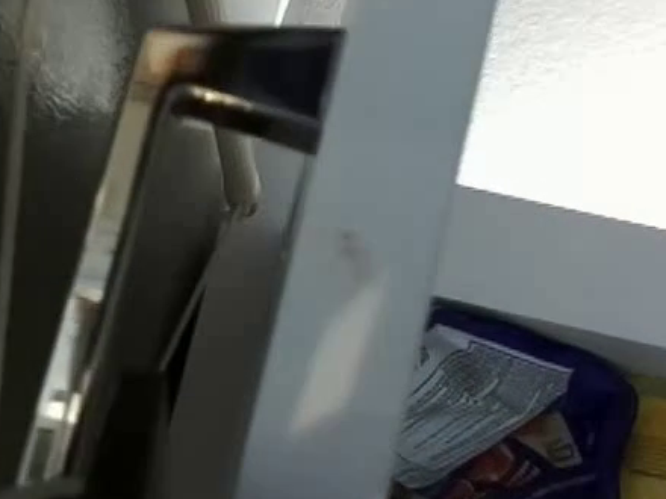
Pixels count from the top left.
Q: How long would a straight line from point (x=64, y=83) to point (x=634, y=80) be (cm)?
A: 70.5 cm
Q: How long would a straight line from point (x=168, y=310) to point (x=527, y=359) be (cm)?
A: 18.9 cm
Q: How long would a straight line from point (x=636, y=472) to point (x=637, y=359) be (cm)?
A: 9.2 cm
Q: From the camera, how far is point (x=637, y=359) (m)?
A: 0.564 m
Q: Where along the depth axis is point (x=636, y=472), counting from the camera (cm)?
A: 62.3 cm
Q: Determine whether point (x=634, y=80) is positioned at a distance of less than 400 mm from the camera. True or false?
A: False
